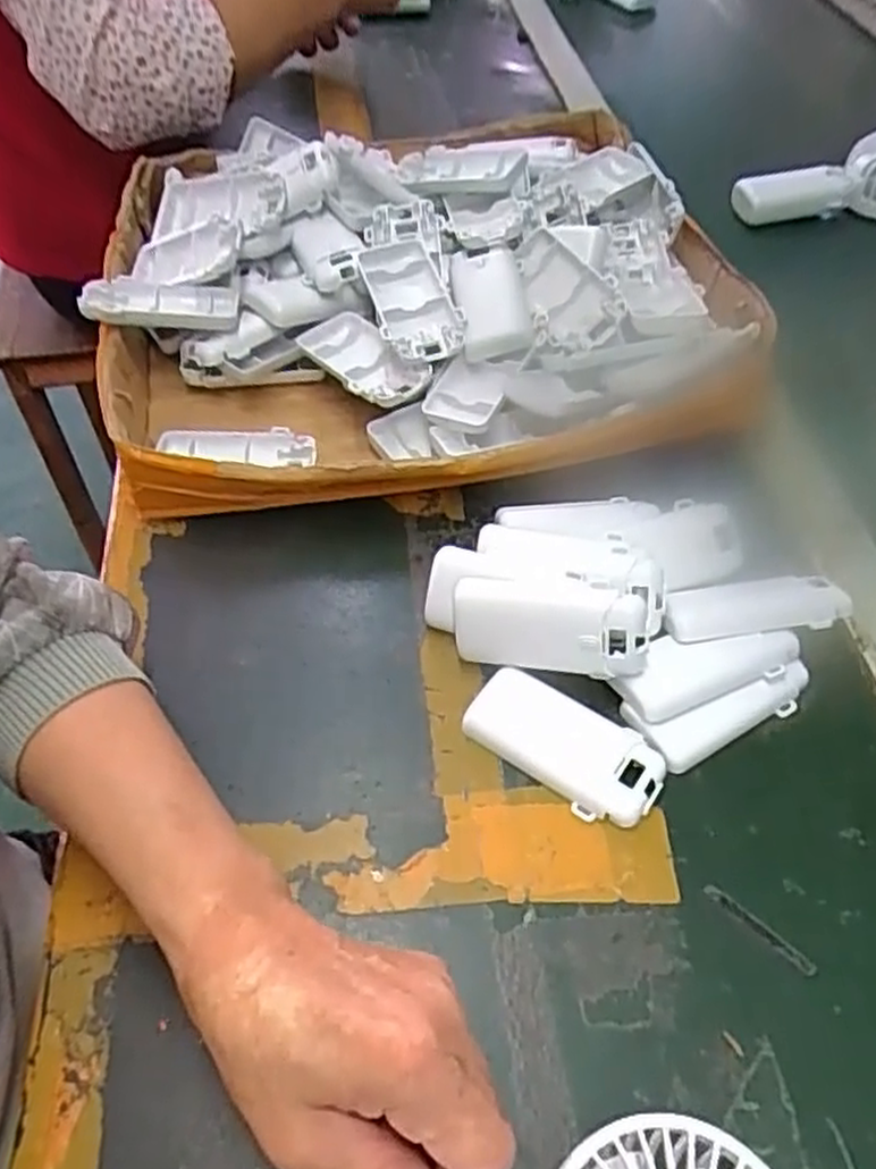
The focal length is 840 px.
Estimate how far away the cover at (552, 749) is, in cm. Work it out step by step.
Opposite edges: (480, 691), (652, 806)
Real span ≈ 10.0 cm
Apparent span = √((652 - 480)² + (806 - 691)²) = 207 px
Depth = focal length · real span / apparent span = 840 · 10.0 / 207 = 40.6 cm
